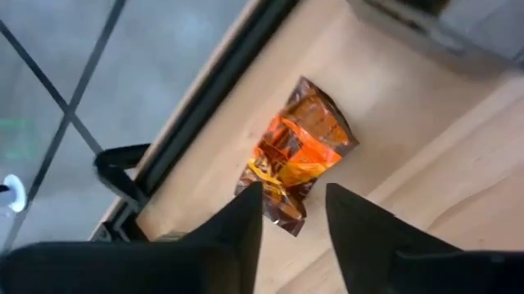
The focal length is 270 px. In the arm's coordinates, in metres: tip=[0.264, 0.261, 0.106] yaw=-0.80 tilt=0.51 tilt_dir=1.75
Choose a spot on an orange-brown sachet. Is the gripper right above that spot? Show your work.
Orange-brown sachet: pixel (299, 155)
Where the gripper would land: (337, 163)
Gap right in the image ~ -0.019 m
Gap up in the image ~ 0.010 m
Image right, in the arm's axes = (cos(yaw), sin(yaw)) = (cos(-0.80), sin(-0.80)) = (0.697, -0.717)
Image up, in the arm's axes = (-sin(yaw), cos(yaw)) = (0.717, 0.697)
Move = gap right * image right + gap up * image up = -0.019 * (0.697, -0.717) + 0.010 * (0.717, 0.697) = (-0.006, 0.021) m
New position = tip + move = (0.264, 0.261) + (-0.006, 0.021) = (0.258, 0.282) m
Length of the move = sqrt((-0.006)**2 + 0.021**2) = 0.022 m
Lined up (within 0.02 m)? 0.022 >= 0.02, so no
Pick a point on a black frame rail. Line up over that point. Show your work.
Black frame rail: pixel (205, 98)
Where the gripper would land: (337, 163)
Gap right in the image ~ -0.116 m
Gap up in the image ~ 0.057 m
Image right, in the arm's axes = (cos(yaw), sin(yaw)) = (cos(-0.80), sin(-0.80)) = (0.697, -0.717)
Image up, in the arm's axes = (-sin(yaw), cos(yaw)) = (0.717, 0.697)
Move = gap right * image right + gap up * image up = -0.116 * (0.697, -0.717) + 0.057 * (0.717, 0.697) = (-0.040, 0.123) m
New position = tip + move = (0.264, 0.261) + (-0.040, 0.123) = (0.224, 0.384) m
Length of the move = sqrt((-0.040)**2 + 0.123**2) = 0.129 m
Lined up before moving (within 0.02 m)? 0.129 >= 0.02, so no
